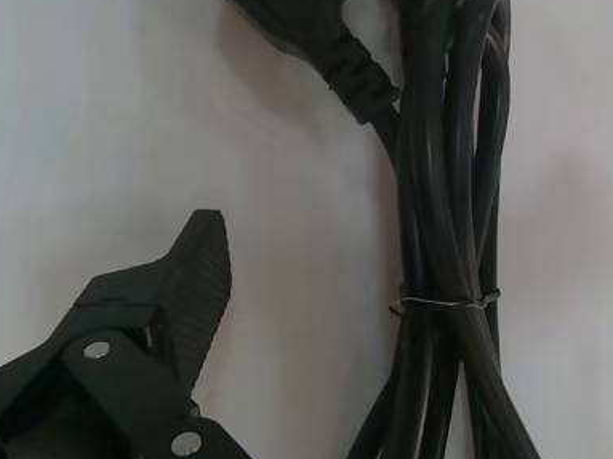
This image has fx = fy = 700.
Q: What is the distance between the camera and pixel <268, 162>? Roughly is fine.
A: Pixel <268, 162> sits about 7 in away.
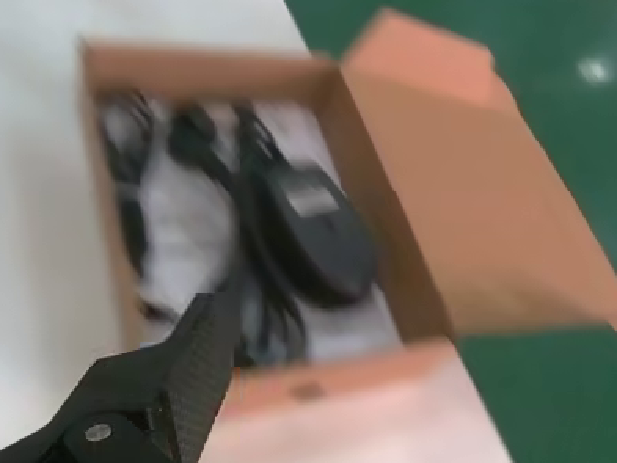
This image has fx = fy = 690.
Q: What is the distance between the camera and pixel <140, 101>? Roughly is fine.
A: Pixel <140, 101> sits about 18 in away.
